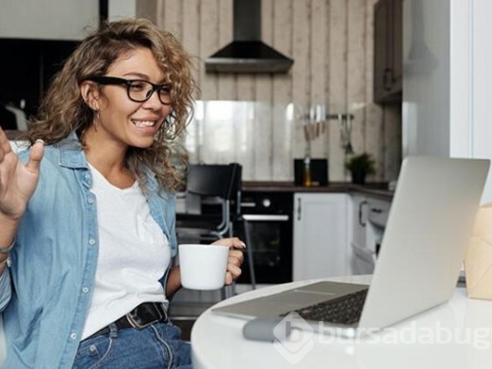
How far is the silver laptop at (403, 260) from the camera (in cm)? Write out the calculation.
Edges: (213, 311), (489, 161)
Real size ≈ 40.7 cm
Apparent size = √((489 − 213)² + (311 − 161)²) = 314 px
Focal length ≈ 640 px
Distance = focal length × real size / apparent size = 640 × 40.7 / 314 = 83.0 cm
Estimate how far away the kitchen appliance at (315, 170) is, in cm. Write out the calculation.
Edges: (293, 172), (328, 172)
Real size ≈ 25.4 cm
Apparent size = 328 − 293 = 35 px
Distance = focal length × real size / apparent size = 640 × 25.4 / 35 = 464.5 cm
